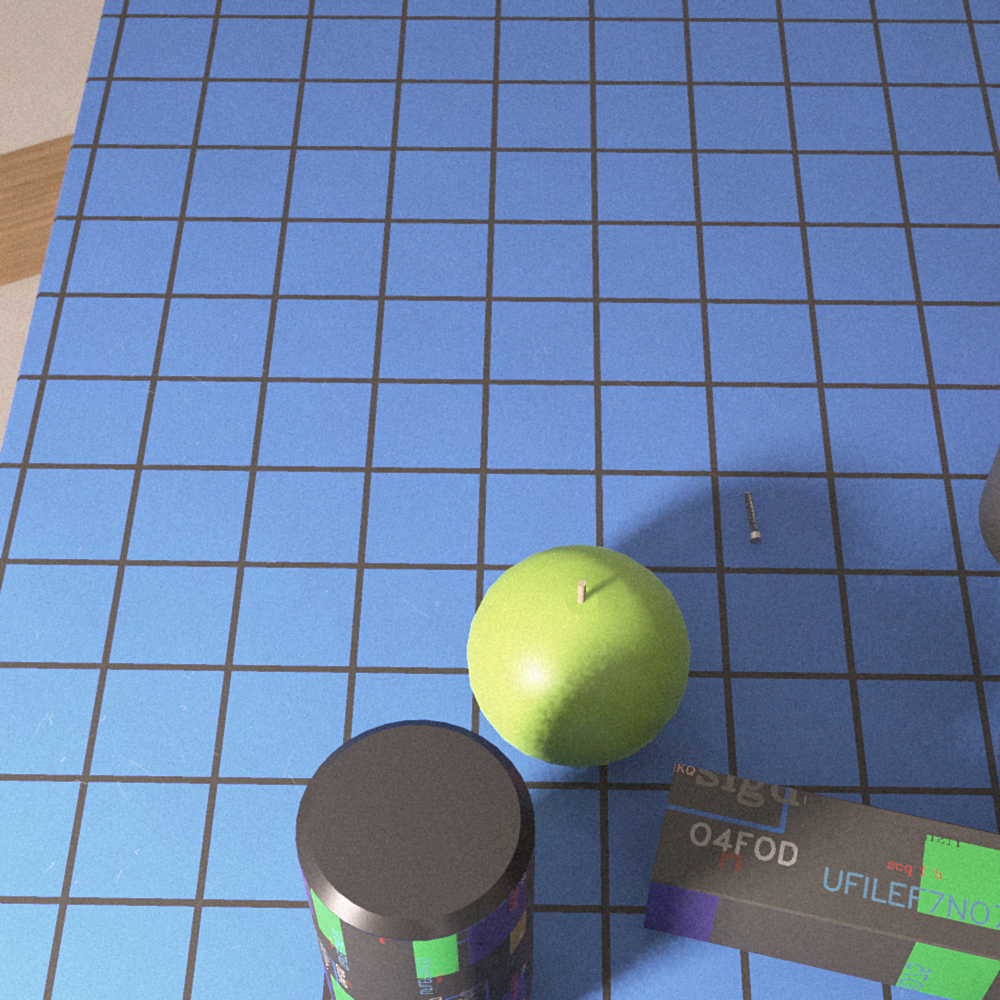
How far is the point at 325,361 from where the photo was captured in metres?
0.740

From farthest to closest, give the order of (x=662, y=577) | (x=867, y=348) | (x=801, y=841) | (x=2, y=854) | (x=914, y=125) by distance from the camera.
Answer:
(x=914, y=125)
(x=867, y=348)
(x=662, y=577)
(x=2, y=854)
(x=801, y=841)

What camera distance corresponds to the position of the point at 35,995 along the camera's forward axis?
1.913ft

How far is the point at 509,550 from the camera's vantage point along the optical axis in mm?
684

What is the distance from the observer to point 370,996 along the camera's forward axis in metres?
0.513

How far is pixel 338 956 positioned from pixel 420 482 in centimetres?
24.3

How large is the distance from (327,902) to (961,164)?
491 millimetres

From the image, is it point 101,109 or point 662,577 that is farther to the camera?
point 101,109

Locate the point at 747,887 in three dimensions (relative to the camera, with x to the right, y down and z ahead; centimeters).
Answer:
(7.8, 12.2, 56.1)

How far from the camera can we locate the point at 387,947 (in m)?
0.475

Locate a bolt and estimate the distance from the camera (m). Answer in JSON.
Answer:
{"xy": [752, 520], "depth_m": 0.687}

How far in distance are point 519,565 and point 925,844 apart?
0.530 ft

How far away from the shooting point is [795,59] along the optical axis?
2.781 ft

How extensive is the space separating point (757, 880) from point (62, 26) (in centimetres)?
150.0

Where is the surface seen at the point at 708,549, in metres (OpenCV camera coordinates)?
(0.080, 0.019, 0.684)

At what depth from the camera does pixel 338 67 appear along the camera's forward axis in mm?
847

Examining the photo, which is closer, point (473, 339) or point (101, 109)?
point (473, 339)

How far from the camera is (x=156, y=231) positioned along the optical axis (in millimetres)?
785
